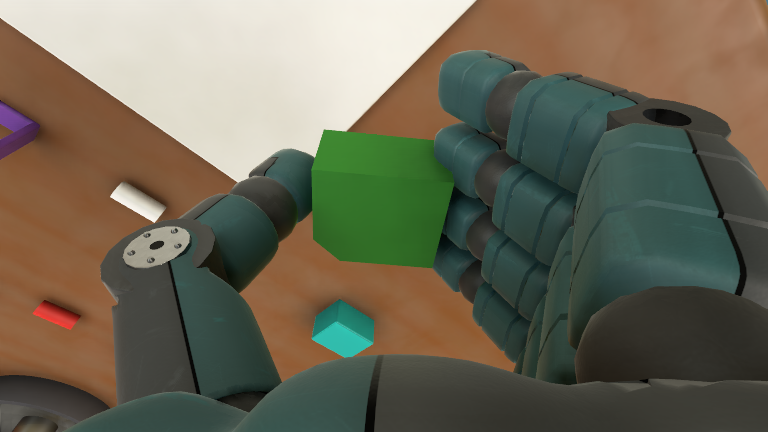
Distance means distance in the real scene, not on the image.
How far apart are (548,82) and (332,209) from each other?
0.297 ft

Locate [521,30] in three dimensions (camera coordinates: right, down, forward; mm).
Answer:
(86, -116, 236)

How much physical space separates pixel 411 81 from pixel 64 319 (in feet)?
1.382

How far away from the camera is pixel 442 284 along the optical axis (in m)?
0.373

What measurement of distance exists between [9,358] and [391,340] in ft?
1.510

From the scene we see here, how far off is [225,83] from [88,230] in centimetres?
20.4

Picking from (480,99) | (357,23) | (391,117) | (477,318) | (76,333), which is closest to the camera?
(480,99)

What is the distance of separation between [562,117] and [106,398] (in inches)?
25.47

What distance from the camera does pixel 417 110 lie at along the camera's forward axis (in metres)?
0.268

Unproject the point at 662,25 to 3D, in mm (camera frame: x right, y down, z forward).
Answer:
(172, -118, 234)

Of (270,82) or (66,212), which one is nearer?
(270,82)

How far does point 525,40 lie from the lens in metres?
0.240

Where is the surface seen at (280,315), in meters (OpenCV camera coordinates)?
(-0.110, 0.106, 0.403)

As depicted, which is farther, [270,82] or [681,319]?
[270,82]

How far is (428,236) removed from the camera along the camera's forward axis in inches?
6.46

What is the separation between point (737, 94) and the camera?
0.850 feet

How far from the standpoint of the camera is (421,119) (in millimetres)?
272

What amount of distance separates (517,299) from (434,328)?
0.952 ft

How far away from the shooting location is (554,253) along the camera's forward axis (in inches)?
4.59

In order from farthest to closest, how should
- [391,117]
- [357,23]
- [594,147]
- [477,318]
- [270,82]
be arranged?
[391,117], [270,82], [357,23], [477,318], [594,147]

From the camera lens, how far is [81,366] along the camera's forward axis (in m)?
0.464

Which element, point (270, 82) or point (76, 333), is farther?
point (76, 333)

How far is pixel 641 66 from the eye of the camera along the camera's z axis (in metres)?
0.249
